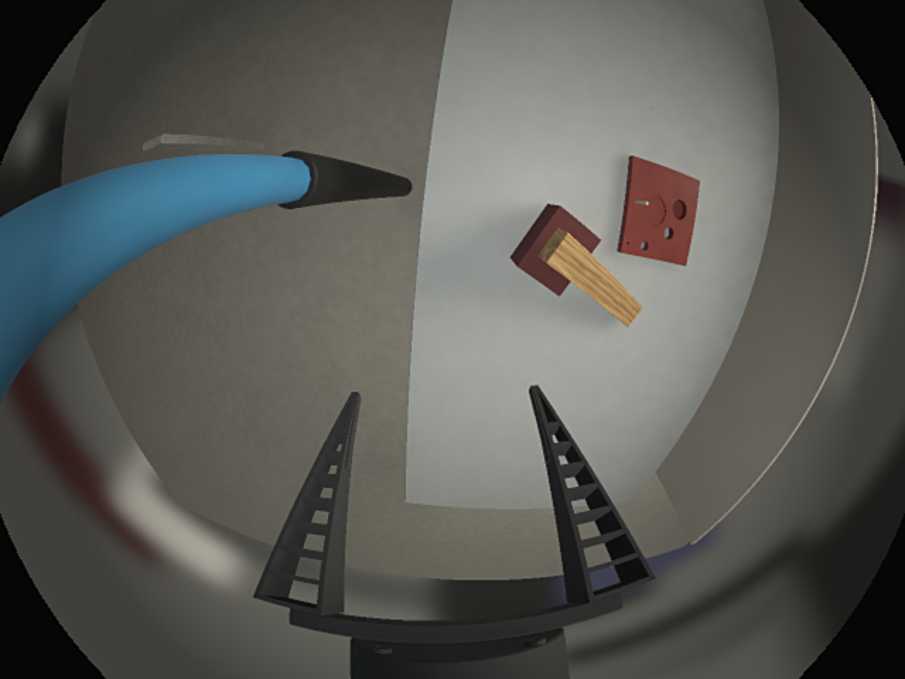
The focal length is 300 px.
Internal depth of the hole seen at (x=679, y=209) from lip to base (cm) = 1.1
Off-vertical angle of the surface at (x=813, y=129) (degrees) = 0
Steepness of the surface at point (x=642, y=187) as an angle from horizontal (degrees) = 1
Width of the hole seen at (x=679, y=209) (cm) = 3.4
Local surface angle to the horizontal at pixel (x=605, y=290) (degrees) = 21
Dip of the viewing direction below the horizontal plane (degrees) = 63
